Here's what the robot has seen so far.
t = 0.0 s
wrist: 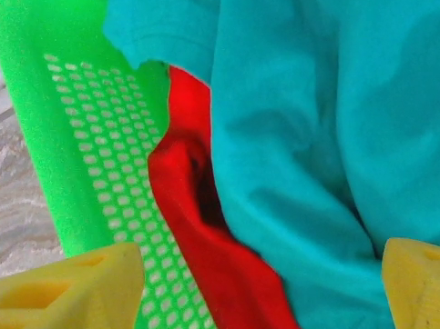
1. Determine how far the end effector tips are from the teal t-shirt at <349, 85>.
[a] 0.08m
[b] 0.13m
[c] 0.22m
[a] 0.08m
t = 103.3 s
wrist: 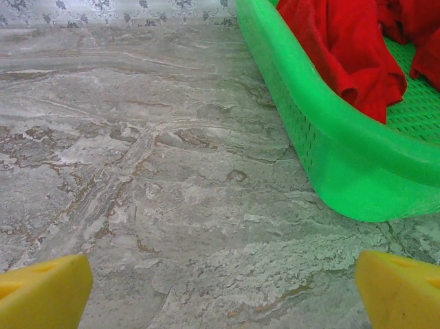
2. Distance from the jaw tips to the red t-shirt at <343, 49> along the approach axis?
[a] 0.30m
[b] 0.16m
[b] 0.16m
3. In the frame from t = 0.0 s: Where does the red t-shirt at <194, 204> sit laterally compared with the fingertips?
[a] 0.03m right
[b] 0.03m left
[b] 0.03m left
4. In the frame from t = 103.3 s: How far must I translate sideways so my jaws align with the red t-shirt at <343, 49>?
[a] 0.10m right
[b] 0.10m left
[a] 0.10m right
